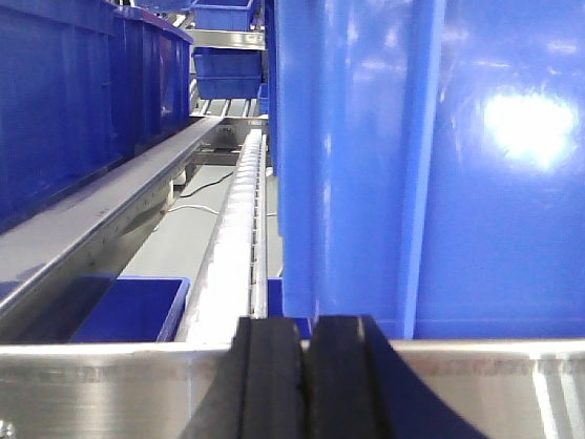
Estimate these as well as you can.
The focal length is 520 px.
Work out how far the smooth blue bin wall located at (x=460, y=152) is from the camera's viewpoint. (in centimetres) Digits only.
17.7
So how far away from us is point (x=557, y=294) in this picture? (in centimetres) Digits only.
19.8
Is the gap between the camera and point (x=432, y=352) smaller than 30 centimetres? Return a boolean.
True
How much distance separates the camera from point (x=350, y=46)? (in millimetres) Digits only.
164
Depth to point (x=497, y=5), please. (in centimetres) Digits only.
15.9
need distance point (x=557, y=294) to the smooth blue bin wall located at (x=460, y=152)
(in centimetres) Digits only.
7.0
